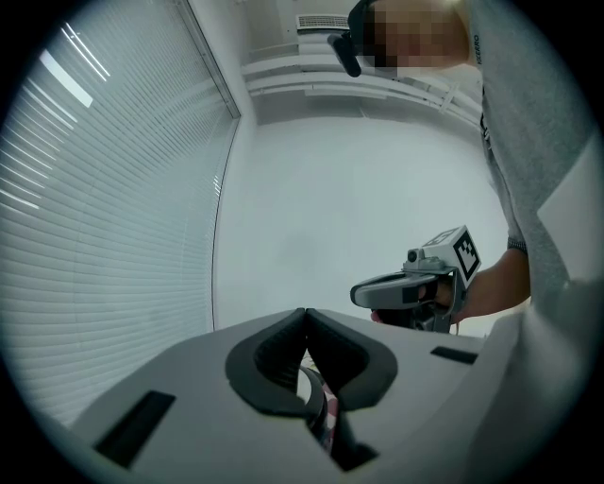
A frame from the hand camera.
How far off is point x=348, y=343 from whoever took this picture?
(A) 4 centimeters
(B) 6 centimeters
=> B
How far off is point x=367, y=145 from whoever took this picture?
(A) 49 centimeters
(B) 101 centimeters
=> B
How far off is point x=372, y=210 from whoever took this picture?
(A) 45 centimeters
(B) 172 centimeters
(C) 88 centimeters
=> C
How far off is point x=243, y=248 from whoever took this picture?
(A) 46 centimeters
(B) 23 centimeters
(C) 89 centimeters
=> C
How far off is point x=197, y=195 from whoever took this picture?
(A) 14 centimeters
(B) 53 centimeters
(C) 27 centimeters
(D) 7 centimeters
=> B
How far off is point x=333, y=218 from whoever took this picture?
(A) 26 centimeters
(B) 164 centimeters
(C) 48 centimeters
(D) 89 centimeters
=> D
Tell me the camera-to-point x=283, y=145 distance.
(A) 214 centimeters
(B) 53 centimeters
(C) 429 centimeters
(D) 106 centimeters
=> D
